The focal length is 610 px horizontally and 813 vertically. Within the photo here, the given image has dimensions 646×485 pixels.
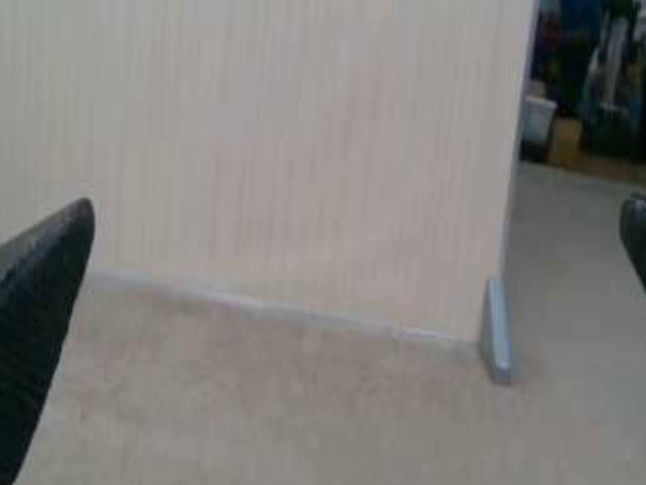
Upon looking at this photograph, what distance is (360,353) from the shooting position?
3.627ft

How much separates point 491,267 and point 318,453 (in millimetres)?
544

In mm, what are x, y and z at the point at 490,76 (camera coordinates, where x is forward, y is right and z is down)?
(1118, 308, -232)

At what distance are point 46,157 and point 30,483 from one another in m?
0.652

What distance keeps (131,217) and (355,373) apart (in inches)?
20.51

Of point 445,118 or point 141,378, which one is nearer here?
point 141,378

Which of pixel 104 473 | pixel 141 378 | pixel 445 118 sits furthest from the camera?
pixel 445 118

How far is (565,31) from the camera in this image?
6065 mm

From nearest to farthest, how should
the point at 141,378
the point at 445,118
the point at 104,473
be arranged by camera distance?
the point at 104,473, the point at 141,378, the point at 445,118

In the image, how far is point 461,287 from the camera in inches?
48.00

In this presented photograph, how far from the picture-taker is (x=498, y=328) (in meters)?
1.161

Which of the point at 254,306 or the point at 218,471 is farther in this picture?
the point at 254,306

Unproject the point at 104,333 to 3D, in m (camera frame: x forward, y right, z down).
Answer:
(1.020, -0.372, 0.116)

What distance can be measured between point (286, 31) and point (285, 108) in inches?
4.31

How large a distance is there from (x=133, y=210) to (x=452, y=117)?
646 mm

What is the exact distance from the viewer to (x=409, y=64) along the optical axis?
3.675 feet

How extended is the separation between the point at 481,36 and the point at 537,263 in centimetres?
89.4

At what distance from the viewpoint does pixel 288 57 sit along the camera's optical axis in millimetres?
1126

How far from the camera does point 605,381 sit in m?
1.166

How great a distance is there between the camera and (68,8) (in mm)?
1118

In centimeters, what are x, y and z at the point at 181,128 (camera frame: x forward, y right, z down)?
(116.6, -27.8, -16.7)

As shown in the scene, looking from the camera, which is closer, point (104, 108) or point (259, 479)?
point (259, 479)

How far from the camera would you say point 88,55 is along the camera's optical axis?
1.138m
